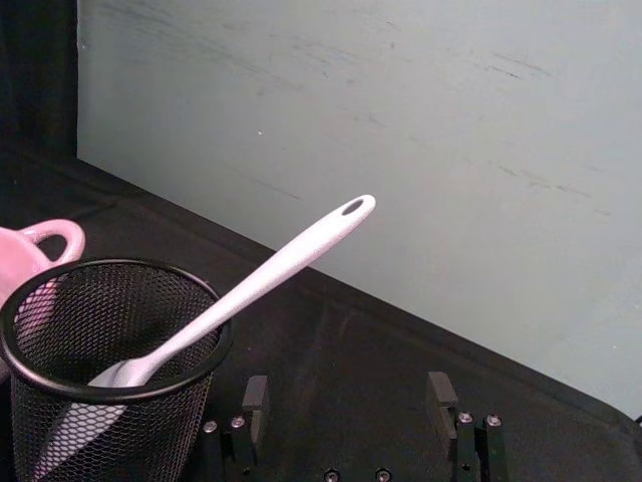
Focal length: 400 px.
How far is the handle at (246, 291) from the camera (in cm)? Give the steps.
Real size: about 12.9 cm
Endpoints: (152, 363), (373, 197)
Size in pixels = sqrt((373 - 152)^2 + (363 - 197)^2) = 276 px
Distance = focal length * real size / size in pixels = 400 * 12.9 / 276 = 18.7 cm
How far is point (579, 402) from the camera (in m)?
0.373
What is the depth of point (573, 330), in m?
0.686
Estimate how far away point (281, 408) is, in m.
0.280
